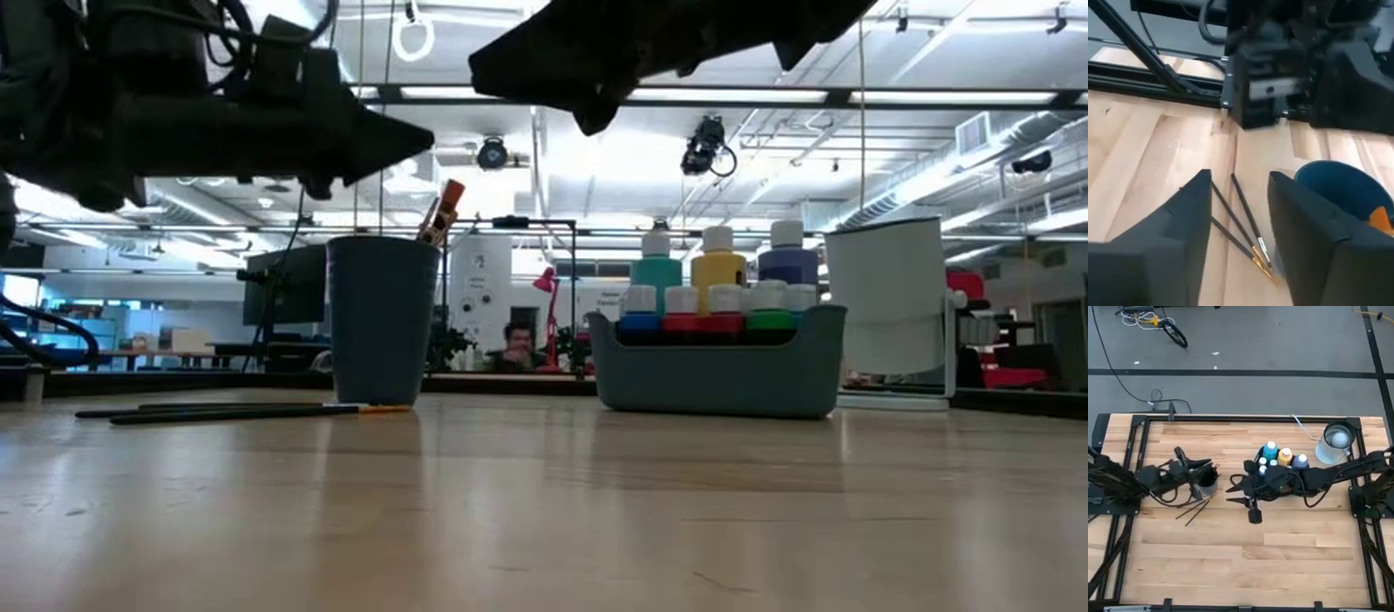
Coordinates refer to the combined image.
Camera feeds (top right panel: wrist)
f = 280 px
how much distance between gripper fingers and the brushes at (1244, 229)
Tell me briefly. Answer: Distance from the fingertips to the brushes at (1244, 229): 23.7 cm.
